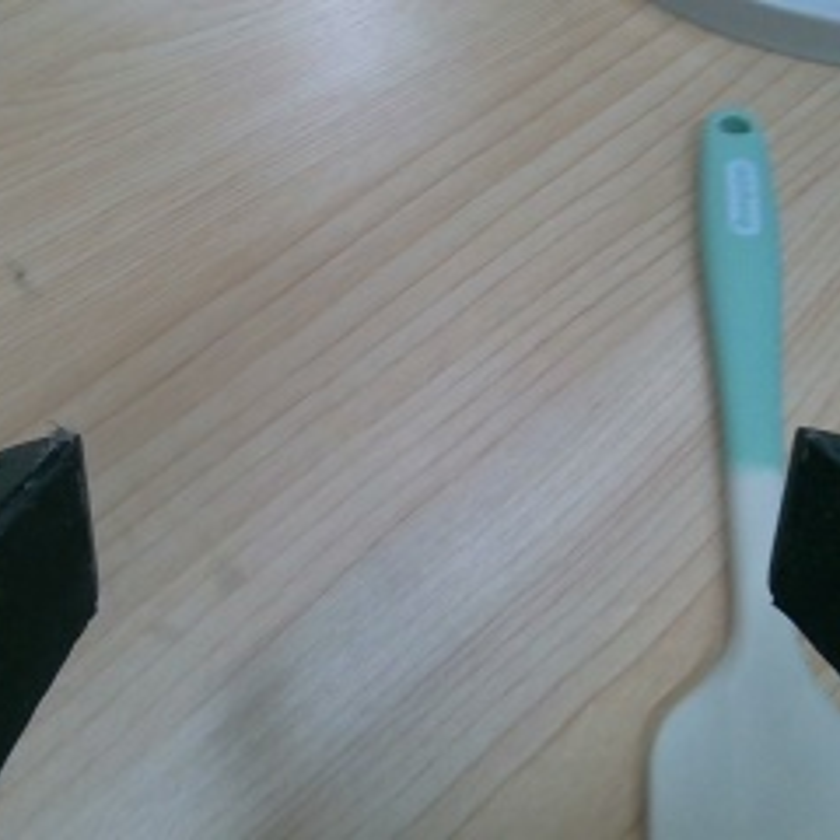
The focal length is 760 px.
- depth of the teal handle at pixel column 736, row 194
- 18.3 centimeters.
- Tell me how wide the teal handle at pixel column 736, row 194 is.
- 1.5 centimeters.
